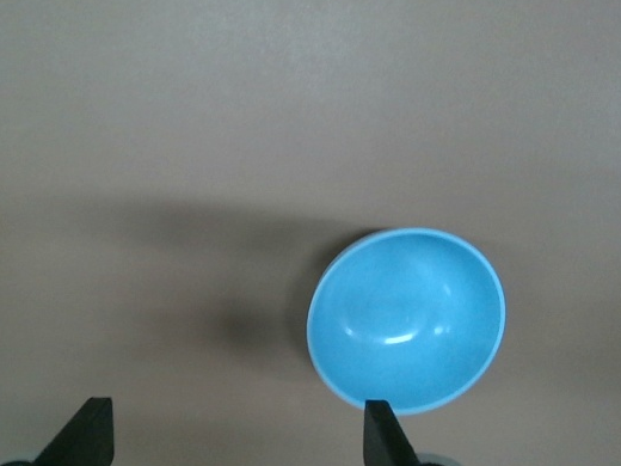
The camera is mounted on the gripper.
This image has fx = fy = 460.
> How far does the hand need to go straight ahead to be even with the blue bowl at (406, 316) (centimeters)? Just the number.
19
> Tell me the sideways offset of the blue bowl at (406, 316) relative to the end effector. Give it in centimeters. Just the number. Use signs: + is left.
-12
